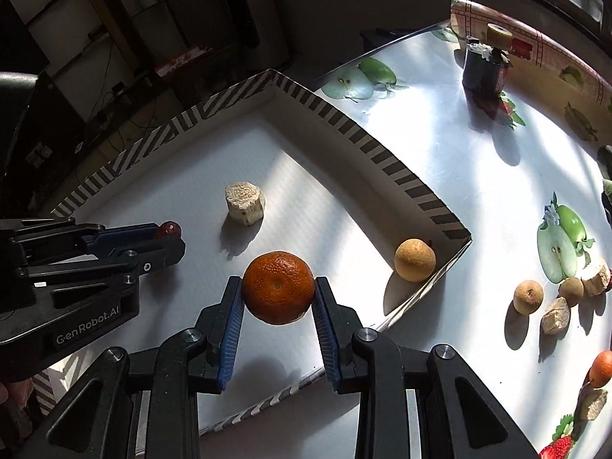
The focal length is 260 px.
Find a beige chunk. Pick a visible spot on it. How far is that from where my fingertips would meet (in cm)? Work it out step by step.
Where the fingertips would meet: at (275, 291), depth ≈ 12.9 cm
Beige chunk: at (245, 201), depth ≈ 17.7 cm
Ahead = object depth - fingertip depth = 17.7 - 12.9 = 4.8 cm
Right of the fingertips ≈ -2.0 cm
Down from the fingertips ≈ -4.8 cm
Total distance = √(ahead² + right² + down²) = √(4.8² + (-2.0)² + (-4.8)²) = 7.1 cm
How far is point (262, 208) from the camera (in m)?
0.185
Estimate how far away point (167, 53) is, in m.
1.423
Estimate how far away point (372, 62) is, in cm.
24.9
